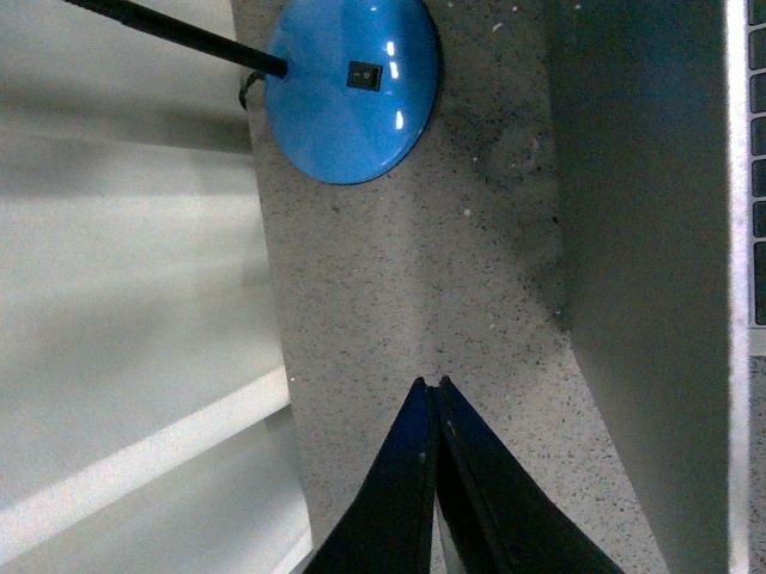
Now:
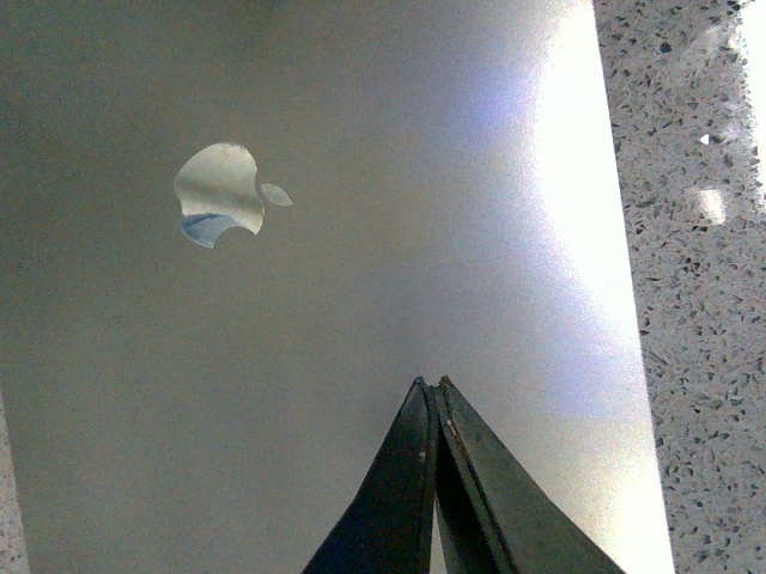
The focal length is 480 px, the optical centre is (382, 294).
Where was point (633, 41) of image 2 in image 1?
out of view
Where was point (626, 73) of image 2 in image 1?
out of view
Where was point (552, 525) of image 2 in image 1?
on the gripper
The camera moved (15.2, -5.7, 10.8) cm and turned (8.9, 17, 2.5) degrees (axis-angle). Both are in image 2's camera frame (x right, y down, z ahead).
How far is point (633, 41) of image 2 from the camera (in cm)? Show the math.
Match in image 1: out of view, so can't triangulate
Depth by eye: about 11.7 cm
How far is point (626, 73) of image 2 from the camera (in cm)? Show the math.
Match in image 1: out of view, so can't triangulate
Depth by eye: about 11.7 cm
